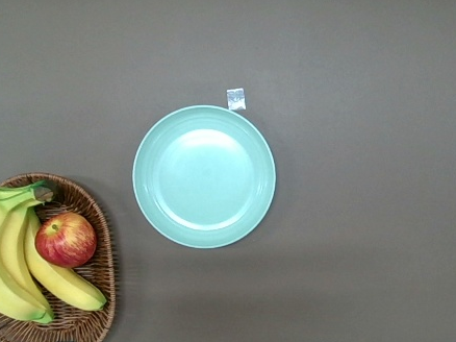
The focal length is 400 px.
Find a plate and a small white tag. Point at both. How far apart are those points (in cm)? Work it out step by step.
Plate: at (204, 165), depth ≈ 57.4 cm
Small white tag: at (234, 95), depth ≈ 56.6 cm
Difference in the image plane ≈ 10.6 cm
Depth difference = 57.4 − 56.6 = 0.8 cm
Total distance = √(difference in the image plane² + depth difference²) = √(10.6² + 0.8²) = 10.6 cm
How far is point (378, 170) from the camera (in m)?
0.564
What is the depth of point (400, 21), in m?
0.544
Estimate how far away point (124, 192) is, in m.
0.592
